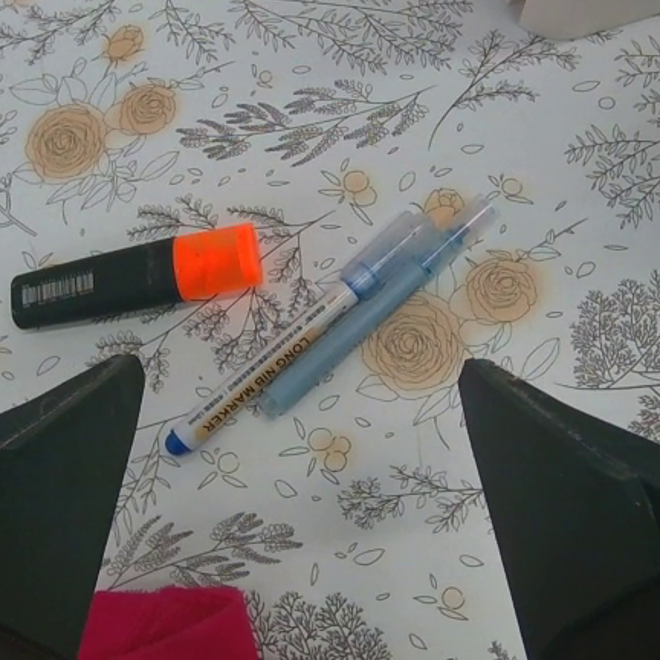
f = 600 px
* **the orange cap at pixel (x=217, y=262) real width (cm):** 3.4
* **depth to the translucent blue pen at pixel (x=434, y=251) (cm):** 23.3
